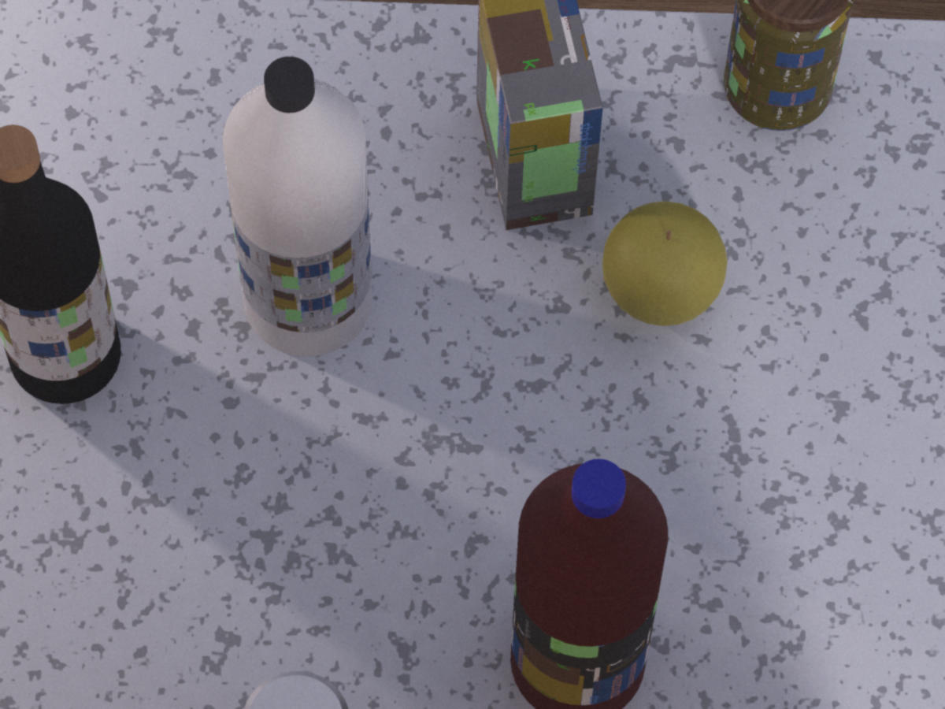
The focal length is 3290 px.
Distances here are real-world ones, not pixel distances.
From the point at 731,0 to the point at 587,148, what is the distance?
49.88 inches

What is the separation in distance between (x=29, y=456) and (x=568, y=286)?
0.382 m

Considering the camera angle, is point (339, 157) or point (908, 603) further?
point (908, 603)

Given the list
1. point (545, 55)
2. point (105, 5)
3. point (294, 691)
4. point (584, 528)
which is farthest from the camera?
point (105, 5)

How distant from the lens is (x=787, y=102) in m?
2.250

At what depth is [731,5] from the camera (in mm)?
3400

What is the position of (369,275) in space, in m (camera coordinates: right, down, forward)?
(-0.068, -0.053, 2.186)

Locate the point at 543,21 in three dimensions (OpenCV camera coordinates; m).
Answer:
(0.046, -0.217, 2.147)

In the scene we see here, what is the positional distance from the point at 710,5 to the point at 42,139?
4.124ft

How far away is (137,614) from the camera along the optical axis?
214.7cm

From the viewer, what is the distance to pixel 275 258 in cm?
208.7

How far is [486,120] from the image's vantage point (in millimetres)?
2260

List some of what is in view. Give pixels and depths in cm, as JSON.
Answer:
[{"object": "bottle", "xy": [300, 210], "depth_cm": 201.9}]

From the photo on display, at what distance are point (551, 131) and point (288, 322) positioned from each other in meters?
0.215

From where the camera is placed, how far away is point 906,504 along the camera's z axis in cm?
218.3

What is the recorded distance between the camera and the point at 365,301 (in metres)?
2.201

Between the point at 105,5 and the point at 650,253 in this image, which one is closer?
the point at 650,253

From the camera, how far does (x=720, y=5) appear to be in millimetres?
3400
